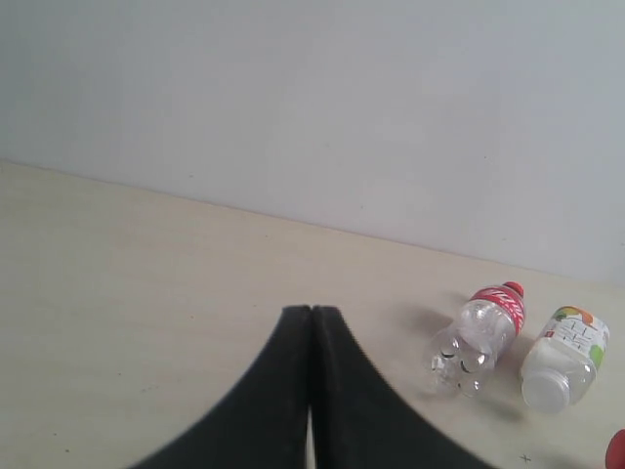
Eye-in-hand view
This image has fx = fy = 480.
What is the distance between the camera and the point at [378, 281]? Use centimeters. 62.0
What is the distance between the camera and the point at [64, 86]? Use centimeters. 61.2
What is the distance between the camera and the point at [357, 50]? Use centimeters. 61.7
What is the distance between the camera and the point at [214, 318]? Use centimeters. 46.8
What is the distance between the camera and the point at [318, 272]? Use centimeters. 60.1
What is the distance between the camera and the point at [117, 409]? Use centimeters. 34.9
